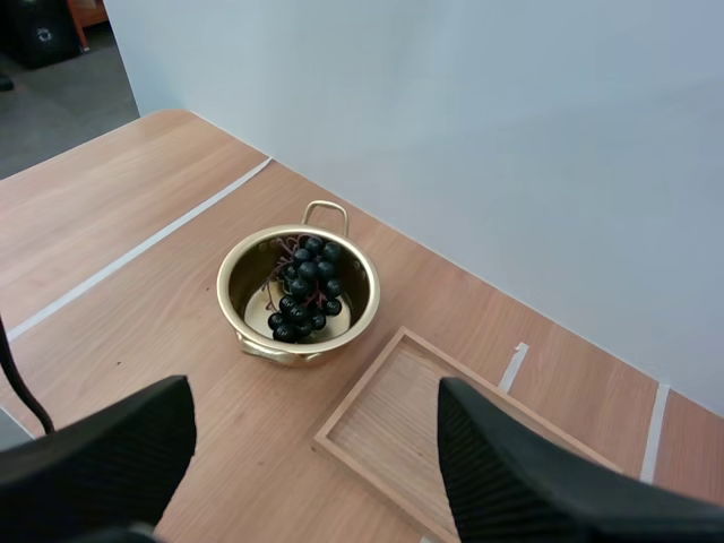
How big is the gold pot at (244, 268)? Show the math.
Real size ~ 16.1 cm
Edge pixels: (232, 325), (366, 256)
Apparent size = sqrt((366 - 232)**2 + (325 - 256)**2) = 151 px
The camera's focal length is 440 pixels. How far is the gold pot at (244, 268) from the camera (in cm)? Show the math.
Distance = focal length * real size / apparent size = 440 * 16.1 / 151 = 46.9 cm
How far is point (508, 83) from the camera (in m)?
0.41
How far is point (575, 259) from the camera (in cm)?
48.9
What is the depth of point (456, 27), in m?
0.40
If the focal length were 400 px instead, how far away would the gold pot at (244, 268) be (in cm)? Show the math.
Distance = focal length * real size / apparent size = 400 * 16.1 / 151 = 42.6 cm
